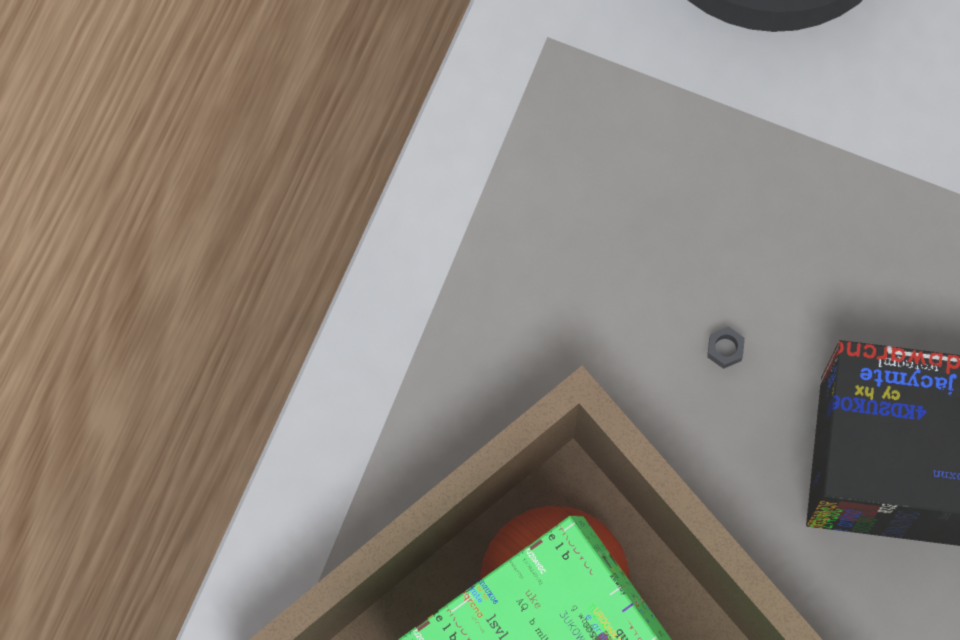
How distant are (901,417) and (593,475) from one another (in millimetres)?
150

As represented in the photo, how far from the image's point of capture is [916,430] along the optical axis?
1323mm

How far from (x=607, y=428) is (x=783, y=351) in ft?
0.414

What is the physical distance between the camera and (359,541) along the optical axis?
54.42 inches

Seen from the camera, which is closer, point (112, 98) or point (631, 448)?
point (631, 448)

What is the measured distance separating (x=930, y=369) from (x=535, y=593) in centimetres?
23.5

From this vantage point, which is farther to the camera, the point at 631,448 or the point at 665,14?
the point at 665,14

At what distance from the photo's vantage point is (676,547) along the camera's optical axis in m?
1.363

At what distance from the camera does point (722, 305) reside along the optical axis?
4.631 feet

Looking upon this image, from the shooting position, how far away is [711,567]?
1.325 m

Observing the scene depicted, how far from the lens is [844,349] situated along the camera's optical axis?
1.332 m

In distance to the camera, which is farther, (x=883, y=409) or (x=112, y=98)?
(x=112, y=98)

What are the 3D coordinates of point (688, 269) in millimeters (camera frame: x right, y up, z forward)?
(98, 24, 1416)

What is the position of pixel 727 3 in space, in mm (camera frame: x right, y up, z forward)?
(117, 149, 1420)

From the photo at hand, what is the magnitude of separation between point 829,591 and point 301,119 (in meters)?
0.942

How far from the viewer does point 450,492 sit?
1312mm

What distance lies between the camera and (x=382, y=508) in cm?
138.6
